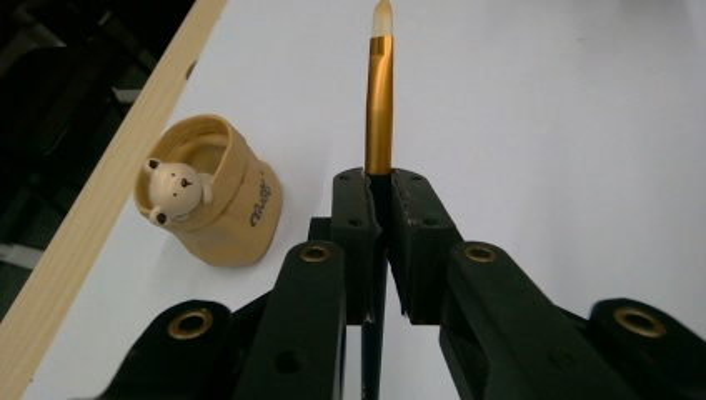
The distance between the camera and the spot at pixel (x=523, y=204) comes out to 23.0 cm.
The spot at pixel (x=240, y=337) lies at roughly 6.4 cm from the camera.
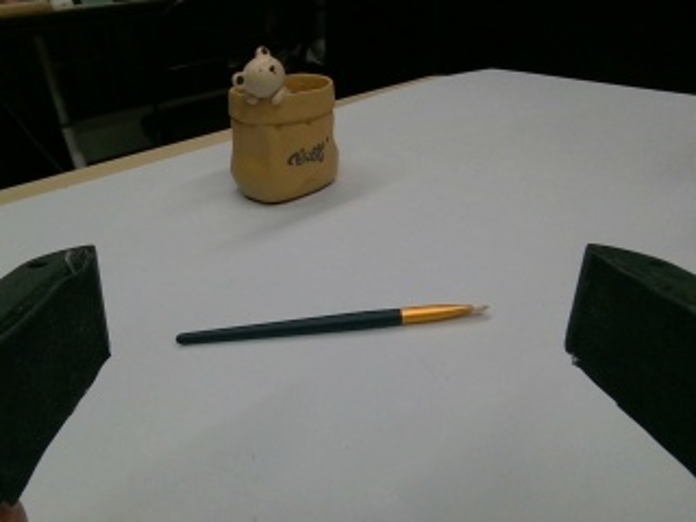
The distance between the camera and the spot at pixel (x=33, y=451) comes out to 6.6 cm.
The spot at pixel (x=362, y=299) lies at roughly 25.0 cm from the camera.
